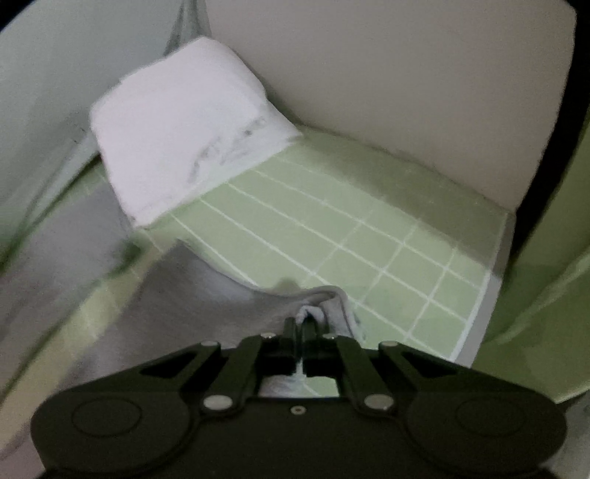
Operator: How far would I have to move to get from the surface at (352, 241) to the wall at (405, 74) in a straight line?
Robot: 20.8 centimetres
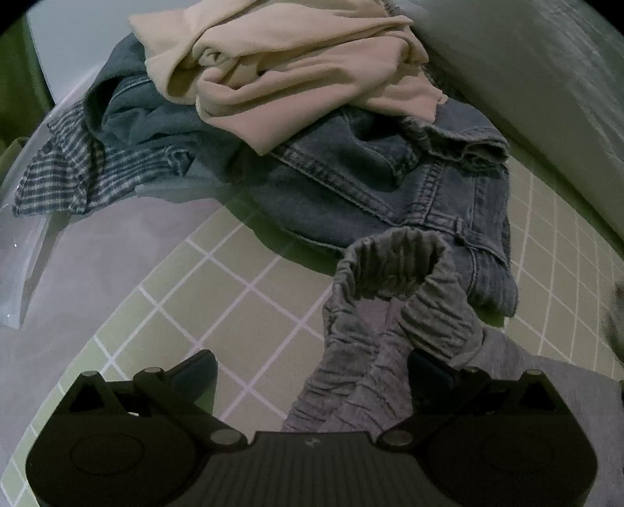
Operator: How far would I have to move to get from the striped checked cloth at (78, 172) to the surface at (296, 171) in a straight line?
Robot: 19.9 centimetres
